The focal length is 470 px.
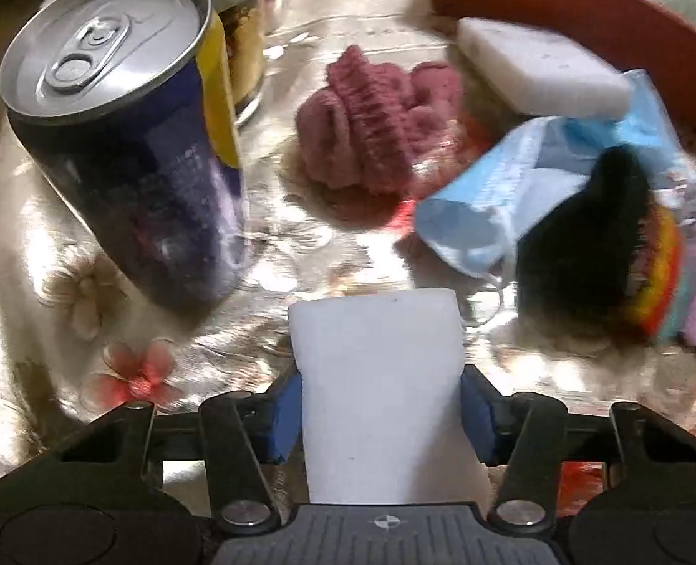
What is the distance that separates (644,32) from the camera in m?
0.205

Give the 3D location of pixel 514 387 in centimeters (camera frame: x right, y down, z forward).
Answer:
(6.7, 4.3, 17.7)

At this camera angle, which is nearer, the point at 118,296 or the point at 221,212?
the point at 221,212

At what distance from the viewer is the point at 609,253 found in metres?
0.147

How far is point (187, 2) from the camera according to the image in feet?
0.292

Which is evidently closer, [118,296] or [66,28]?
[66,28]

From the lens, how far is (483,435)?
0.338 ft

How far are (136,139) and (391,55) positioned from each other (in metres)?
0.195

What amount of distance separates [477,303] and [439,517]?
5.42 inches

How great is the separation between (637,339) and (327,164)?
161 mm

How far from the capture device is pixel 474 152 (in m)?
0.218

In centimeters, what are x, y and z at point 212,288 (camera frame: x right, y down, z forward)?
(-4.9, 0.2, 16.6)

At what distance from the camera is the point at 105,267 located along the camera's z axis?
17.4 cm

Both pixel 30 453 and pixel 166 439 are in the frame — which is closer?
pixel 166 439

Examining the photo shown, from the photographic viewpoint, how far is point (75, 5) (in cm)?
8.8

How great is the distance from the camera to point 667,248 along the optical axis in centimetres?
15.8

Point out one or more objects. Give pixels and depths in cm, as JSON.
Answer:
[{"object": "maroon knit sock", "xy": [375, 128], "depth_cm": 16.6}, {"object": "black rainbow-striped sock", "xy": [593, 234], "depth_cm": 15.1}, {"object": "white sponge block", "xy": [375, 339], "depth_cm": 13.8}]

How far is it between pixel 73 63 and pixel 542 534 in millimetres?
123
